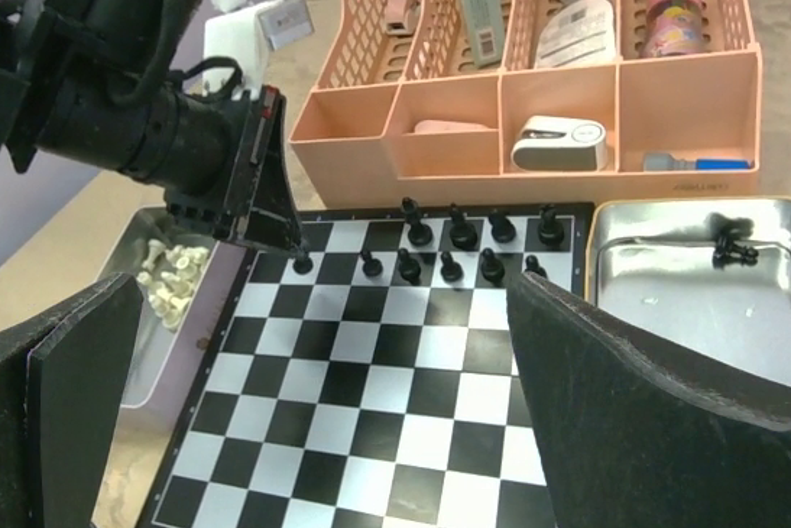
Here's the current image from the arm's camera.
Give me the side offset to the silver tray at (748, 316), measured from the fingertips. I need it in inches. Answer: right by 10.0 inches
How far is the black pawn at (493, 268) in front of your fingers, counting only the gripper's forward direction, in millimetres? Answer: 166 millimetres
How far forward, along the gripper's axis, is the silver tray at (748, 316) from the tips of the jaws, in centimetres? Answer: 10.8 centimetres
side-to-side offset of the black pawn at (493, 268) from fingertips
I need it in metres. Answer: right by 0.117 metres
